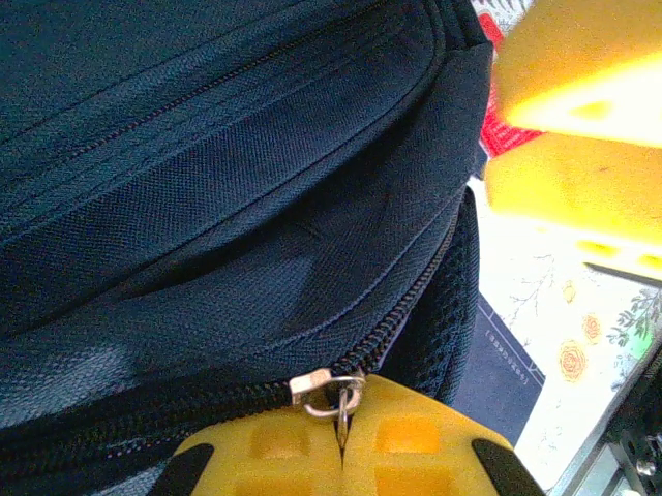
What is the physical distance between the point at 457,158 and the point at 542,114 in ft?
0.158

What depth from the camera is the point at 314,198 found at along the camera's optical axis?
109 millimetres

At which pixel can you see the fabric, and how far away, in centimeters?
(229, 207), 9.7 centimeters

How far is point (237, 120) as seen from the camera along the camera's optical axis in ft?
0.336

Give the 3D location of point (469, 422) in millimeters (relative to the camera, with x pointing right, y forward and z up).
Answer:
(24, 70, -30)

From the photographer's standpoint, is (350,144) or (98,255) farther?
(350,144)

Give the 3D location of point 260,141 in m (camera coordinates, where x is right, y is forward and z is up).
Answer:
(-0.019, 0.104, 0.028)

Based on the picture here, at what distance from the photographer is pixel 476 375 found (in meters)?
0.253

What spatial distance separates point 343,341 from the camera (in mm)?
77

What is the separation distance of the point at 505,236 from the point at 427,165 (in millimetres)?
221

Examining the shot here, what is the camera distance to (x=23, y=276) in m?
0.080

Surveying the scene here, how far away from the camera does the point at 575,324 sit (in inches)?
12.67

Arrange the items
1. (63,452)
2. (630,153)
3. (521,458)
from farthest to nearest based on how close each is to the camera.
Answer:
(521,458), (630,153), (63,452)

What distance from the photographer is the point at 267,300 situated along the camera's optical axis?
0.079 meters

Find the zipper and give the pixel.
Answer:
(414, 300)

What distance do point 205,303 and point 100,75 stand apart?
5.7 cm

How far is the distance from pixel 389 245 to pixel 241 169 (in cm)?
4.1

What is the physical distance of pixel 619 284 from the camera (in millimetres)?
360

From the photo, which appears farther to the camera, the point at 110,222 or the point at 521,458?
the point at 521,458
